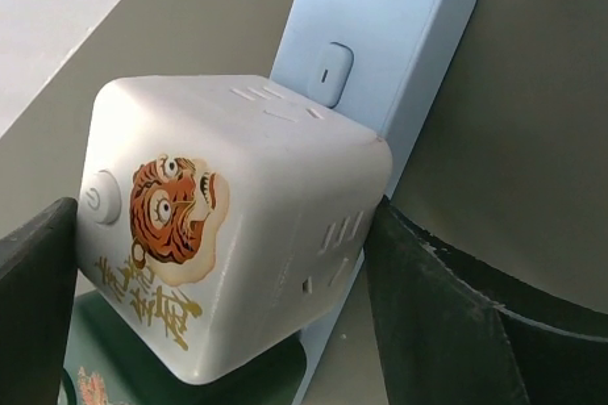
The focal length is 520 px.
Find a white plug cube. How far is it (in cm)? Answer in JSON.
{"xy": [230, 193], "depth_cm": 9.6}
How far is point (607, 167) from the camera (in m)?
0.120
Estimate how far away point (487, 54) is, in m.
0.140
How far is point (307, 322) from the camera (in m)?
0.132
